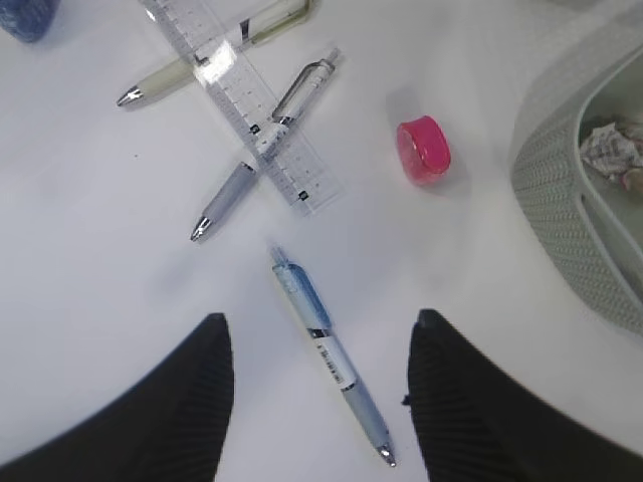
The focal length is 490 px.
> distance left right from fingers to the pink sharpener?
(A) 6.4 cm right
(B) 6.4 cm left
(A)
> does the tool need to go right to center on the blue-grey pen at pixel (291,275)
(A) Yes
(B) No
(B)
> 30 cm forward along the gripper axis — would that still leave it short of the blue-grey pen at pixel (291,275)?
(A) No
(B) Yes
(A)
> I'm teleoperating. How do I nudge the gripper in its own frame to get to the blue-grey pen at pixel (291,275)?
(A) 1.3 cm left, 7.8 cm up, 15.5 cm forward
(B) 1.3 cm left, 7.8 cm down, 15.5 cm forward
(B)
